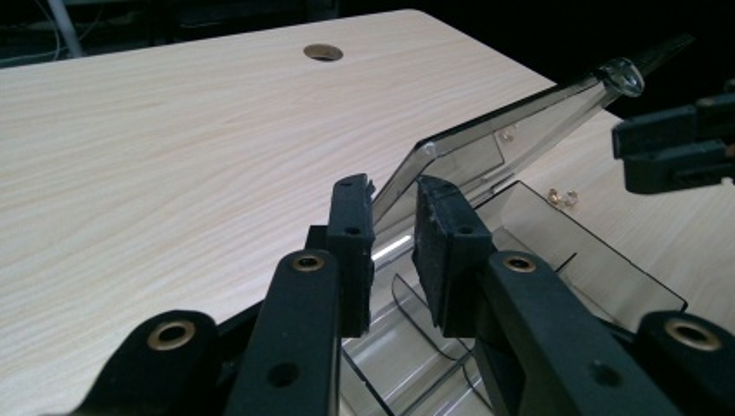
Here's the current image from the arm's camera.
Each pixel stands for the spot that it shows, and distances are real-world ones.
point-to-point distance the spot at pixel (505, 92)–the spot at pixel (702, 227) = 9.6 inches
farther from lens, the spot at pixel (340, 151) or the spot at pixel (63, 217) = the spot at pixel (340, 151)
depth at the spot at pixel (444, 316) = 3.4 inches
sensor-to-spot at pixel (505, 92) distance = 18.3 inches
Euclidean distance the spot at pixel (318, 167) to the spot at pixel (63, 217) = 7.1 inches
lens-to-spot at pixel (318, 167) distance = 12.6 inches
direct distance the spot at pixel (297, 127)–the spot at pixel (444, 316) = 11.7 inches
